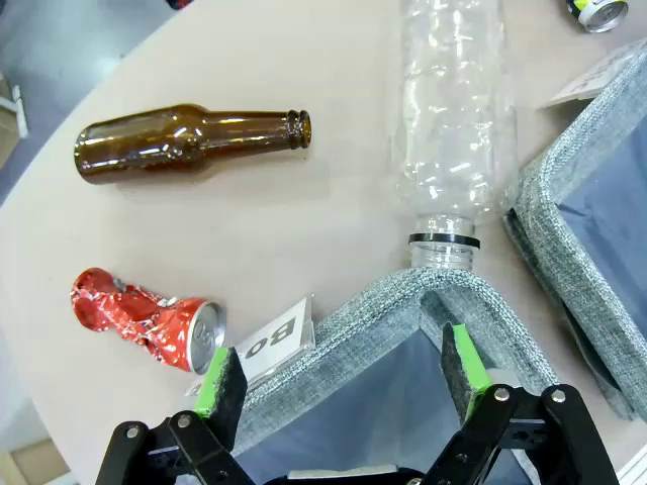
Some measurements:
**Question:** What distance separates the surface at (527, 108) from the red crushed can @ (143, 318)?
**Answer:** approximately 321 mm

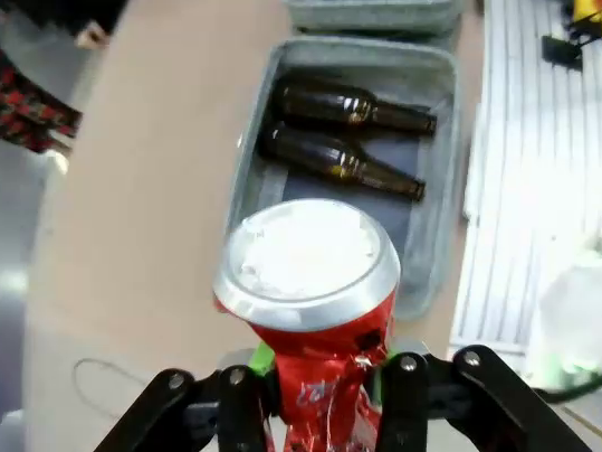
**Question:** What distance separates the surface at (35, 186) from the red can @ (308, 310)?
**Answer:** approximately 1998 mm

